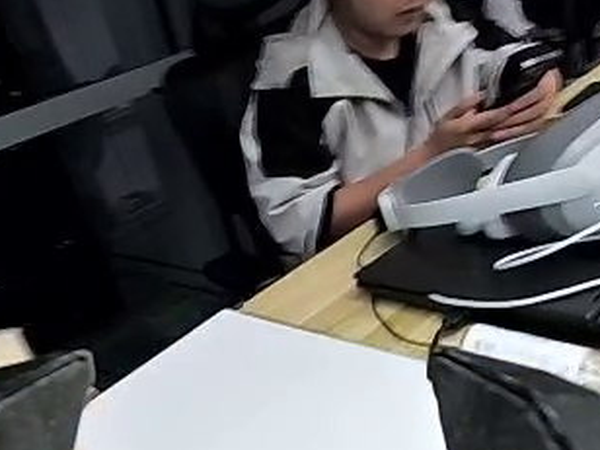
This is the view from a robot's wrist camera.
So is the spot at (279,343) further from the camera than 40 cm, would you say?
yes
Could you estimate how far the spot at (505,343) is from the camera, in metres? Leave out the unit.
0.436
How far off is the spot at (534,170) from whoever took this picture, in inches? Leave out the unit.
22.1
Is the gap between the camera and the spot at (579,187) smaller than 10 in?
no
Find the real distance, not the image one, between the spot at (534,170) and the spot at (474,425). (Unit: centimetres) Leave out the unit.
51.9
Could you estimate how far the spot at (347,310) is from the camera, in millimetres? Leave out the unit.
613
